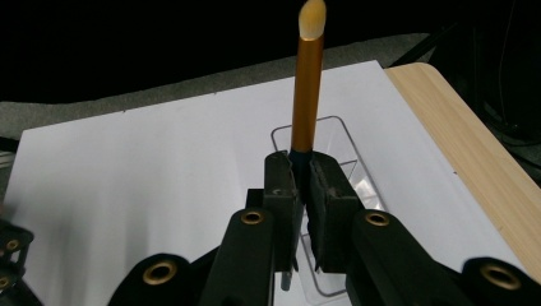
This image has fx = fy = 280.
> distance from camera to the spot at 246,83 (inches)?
That's 50.2in.
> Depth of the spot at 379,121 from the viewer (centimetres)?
The camera is 36.0cm from the spot at 379,121.
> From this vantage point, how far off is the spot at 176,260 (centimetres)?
Roughly 6.0cm.
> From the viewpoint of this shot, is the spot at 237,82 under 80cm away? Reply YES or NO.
NO
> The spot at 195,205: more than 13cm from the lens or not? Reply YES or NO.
YES
